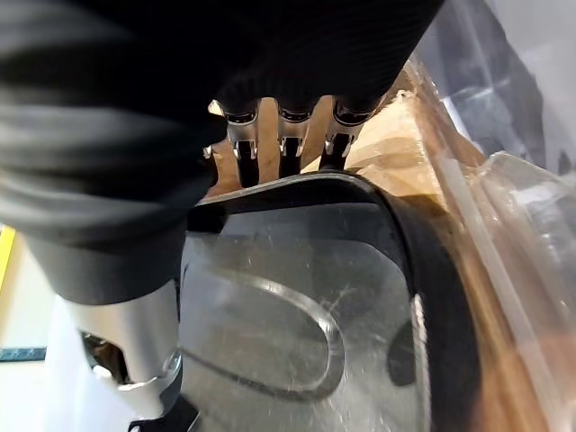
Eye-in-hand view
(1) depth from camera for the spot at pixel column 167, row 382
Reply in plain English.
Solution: About 3.6 inches from the camera.
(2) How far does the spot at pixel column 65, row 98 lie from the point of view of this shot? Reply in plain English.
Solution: It's 1.7 inches away.
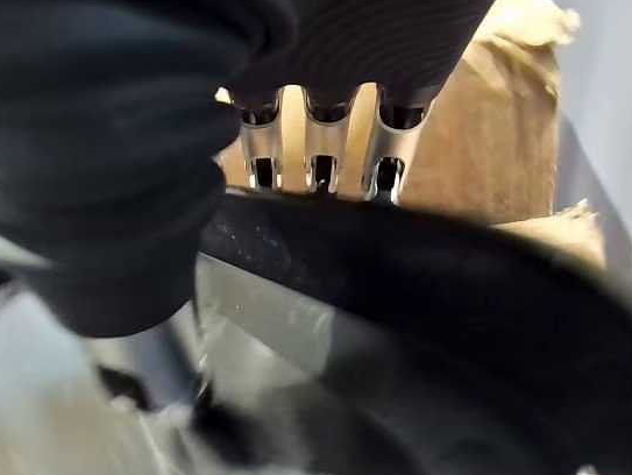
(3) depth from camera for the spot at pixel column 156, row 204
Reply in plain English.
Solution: About 2.4 inches from the camera.
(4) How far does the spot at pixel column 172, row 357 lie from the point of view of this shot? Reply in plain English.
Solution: It's 3.4 inches away.
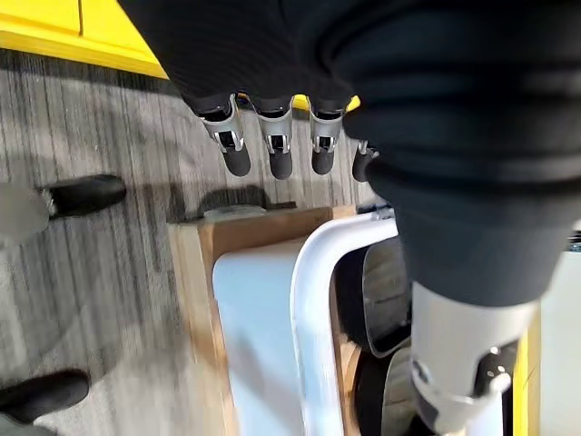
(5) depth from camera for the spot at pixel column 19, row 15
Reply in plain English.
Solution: About 12.4 inches from the camera.
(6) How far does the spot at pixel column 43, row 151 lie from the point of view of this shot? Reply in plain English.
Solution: It's 19.6 inches away.
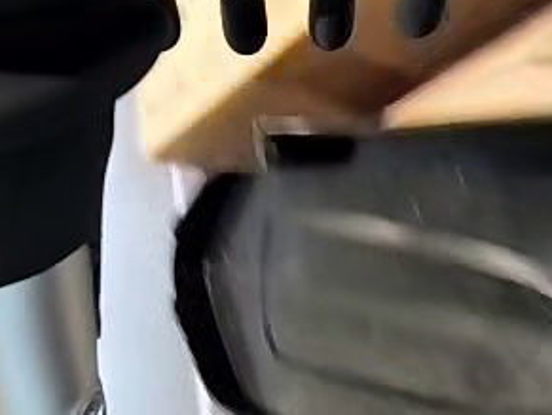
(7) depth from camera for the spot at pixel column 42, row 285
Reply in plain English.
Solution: About 2.9 inches from the camera.
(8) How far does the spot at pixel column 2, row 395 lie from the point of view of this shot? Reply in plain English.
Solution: It's 3.2 inches away.
